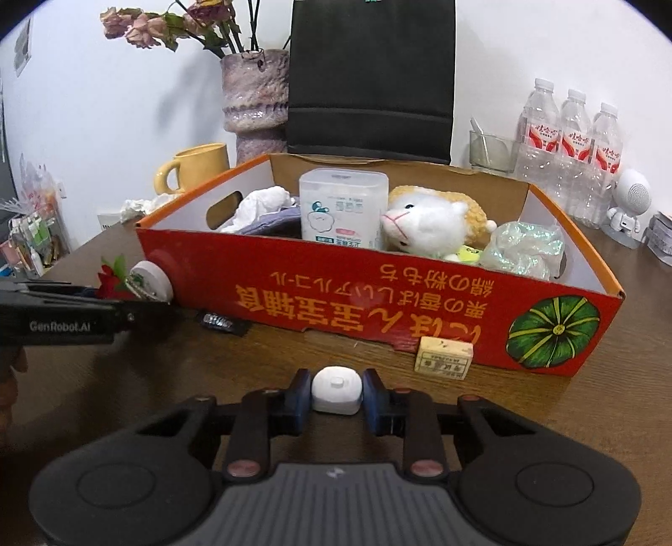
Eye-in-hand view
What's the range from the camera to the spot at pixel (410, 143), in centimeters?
39.8 cm.
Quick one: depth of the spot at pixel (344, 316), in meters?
0.188 m.
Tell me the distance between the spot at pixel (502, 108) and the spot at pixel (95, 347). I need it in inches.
24.9 in.
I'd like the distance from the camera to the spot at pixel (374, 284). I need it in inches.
6.5 in.
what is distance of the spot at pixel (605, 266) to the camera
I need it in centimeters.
14.5 cm.
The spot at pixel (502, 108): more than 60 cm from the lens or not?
No.
